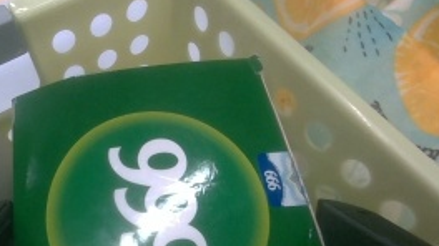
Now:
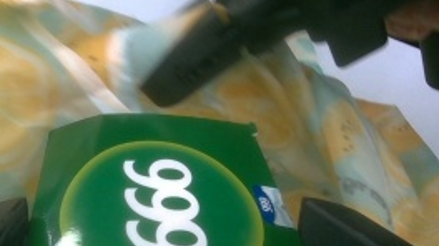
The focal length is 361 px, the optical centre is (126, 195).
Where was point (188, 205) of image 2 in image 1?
moved
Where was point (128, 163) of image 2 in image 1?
moved
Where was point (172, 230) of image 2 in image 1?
moved
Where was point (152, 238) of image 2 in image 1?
moved
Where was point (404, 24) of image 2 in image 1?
out of view
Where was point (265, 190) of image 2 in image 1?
on the gripper
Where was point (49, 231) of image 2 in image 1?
on the gripper
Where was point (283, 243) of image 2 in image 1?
on the gripper
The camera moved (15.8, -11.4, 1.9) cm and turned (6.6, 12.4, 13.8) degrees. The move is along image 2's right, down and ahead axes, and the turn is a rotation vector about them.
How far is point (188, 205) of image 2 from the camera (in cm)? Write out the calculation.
In image 1: it moved, so can't triangulate
Estimated depth ≈ 8.2 cm
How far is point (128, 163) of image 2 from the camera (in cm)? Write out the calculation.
In image 1: it moved, so can't triangulate
Estimated depth ≈ 9.0 cm
